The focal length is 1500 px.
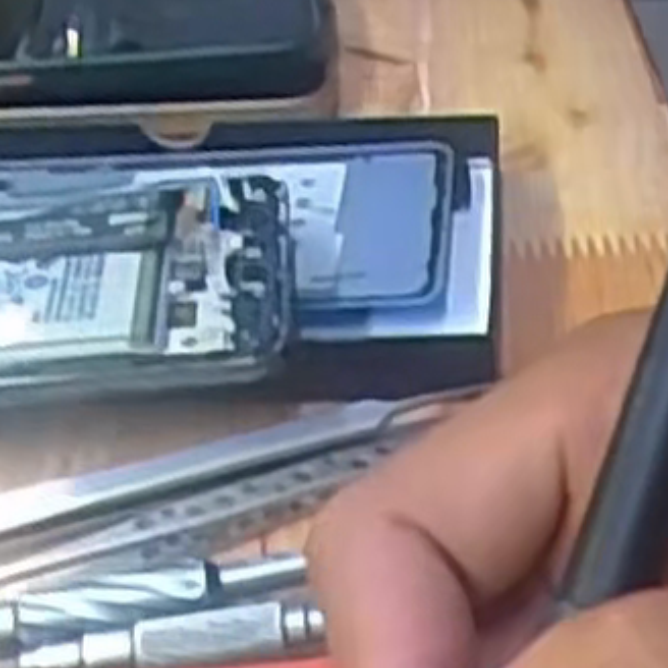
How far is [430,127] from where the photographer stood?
0.394 meters

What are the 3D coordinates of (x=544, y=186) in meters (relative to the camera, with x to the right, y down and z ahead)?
(0.057, -0.040, 0.399)

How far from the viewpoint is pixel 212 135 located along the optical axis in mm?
403

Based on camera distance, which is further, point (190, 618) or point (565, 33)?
point (565, 33)

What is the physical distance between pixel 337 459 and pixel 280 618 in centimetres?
4.7

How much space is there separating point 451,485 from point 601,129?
25.8 cm

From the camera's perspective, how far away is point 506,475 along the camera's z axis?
180 mm

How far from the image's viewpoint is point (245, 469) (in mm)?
302

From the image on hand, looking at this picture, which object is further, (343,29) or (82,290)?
(343,29)

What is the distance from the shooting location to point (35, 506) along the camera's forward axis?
0.966 feet

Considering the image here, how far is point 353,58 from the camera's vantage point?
0.465m

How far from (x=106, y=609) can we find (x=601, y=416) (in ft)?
0.403

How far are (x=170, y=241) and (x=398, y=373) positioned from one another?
61 mm

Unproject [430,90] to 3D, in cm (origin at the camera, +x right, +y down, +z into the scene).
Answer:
(2.9, -7.3, 44.7)

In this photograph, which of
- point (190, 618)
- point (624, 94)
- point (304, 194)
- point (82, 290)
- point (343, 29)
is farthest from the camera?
point (343, 29)

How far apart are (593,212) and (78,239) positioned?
130mm

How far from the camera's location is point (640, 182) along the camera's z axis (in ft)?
1.293

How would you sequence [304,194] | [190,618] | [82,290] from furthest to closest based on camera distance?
1. [304,194]
2. [82,290]
3. [190,618]

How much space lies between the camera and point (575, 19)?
47.8 centimetres

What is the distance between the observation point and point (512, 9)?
0.485 meters

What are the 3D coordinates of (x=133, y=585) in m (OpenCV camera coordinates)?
(-0.036, 0.045, 0.274)

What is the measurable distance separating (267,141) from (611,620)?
0.877 ft

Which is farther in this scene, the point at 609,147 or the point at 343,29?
the point at 343,29
